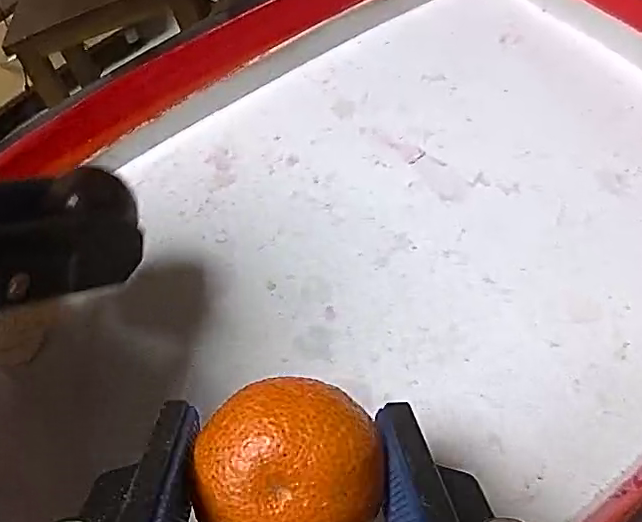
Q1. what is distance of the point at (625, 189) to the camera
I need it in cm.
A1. Approximately 18.2 centimetres.

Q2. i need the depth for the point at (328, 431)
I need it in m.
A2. Estimated at 0.102 metres.

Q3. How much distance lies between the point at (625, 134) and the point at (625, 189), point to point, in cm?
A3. approx 2.6 centimetres

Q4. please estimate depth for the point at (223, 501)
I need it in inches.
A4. About 3.9 inches from the camera.

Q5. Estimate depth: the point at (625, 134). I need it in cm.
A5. Approximately 19.5 centimetres.

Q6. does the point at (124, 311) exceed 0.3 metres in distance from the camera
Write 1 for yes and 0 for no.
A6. 0

